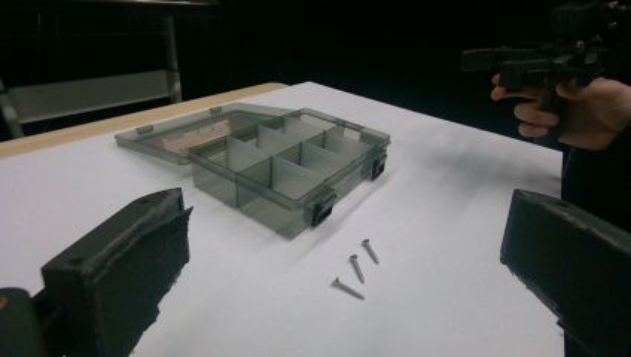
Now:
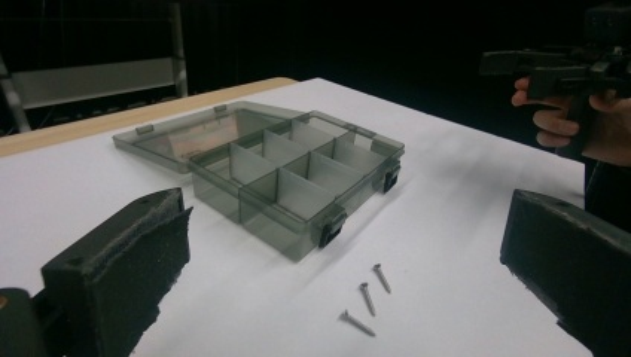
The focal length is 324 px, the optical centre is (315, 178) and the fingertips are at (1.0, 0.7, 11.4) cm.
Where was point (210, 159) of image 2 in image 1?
[209, 151]
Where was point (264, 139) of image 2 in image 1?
[258, 132]
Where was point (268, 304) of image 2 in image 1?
[265, 275]
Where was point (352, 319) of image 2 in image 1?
[343, 285]
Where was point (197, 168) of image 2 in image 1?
[197, 159]
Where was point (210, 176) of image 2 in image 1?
[210, 165]
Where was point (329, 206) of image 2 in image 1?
[319, 186]
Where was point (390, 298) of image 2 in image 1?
[378, 268]
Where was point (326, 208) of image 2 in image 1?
[317, 188]
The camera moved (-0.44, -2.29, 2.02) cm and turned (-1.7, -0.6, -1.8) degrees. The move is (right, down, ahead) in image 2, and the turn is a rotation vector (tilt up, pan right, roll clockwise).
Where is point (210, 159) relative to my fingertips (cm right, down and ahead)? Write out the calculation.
Same point in image 1: (209, 151)
Lens distortion: small
Corrected for the turn = (209, 151) rotated by (1.7, 0.6, 1.8) degrees = (213, 138)
Parallax in y = 138 - 159 = -21 px
Pixels from centre = 138 - 178 = -40 px
Depth = (focal length * move down - pixels from centre * move ahead) / parallax = (324 * (-2.29) - (-40) * 2.02) / (-21) = (-741.96 - (-80.8)) / (-21) = -661.16 / (-21) = 31.5 cm
Right of the camera = (x - centre x) * depth / focal length = (210 - 315) * 31.5 / 324 = -10.2 cm
Down from the camera = (y - centre y) * depth / focal length = (159 - 178) * 31.5 / 324 = -1.8 cm
From the fingertips = (right, down, depth) - fingertips = (-10.2, -1.8, 31.5) - (1.0, 0.7, 11.4) = (-11.2, -2.5, 20.1) cm
Would the fingertips close on that exact spot? no
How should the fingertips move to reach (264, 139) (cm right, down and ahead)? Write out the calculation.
Same point in image 1: (258, 132)
Lens distortion: small
Corrected for the turn = (258, 132) rotated by (1.7, 0.6, 1.8) degrees = (263, 121)
Parallax in y = 121 - 139 = -18 px
Pixels from centre = 121 - 178 = -57 px
Depth = (focal length * move down - pixels from centre * move ahead) / parallax = (324 * (-2.29) - (-57) * 2.02) / (-18) = (-741.96 - (-115.14)) / (-18) = -626.82 / (-18) = 34.8 cm
Right of the camera = (x - centre x) * depth / focal length = (264 - 315) * 34.8 / 324 = -5.5 cm
Down from the camera = (y - centre y) * depth / focal length = (139 - 178) * 34.8 / 324 = -4.2 cm
From the fingertips = (right, down, depth) - fingertips = (-5.5, -4.2, 34.8) - (1.0, 0.7, 11.4) = (-6.5, -4.9, 23.4) cm
Would the fingertips close on that exact spot? no
